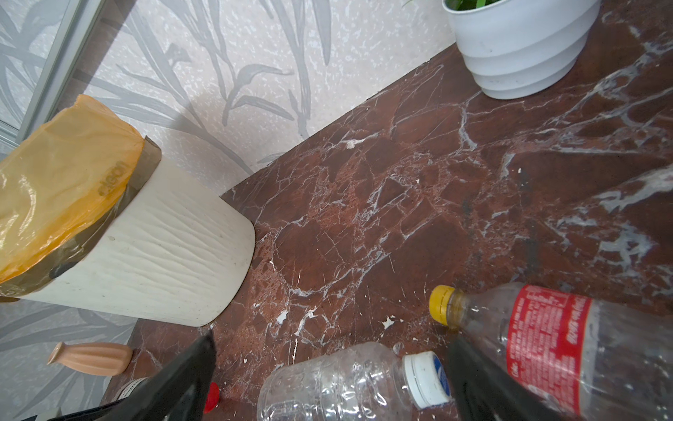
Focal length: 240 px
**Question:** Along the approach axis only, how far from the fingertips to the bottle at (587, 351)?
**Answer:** That'd be 1.3 cm.

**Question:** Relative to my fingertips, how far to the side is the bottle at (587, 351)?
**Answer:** About 13.2 cm to the right, I think.

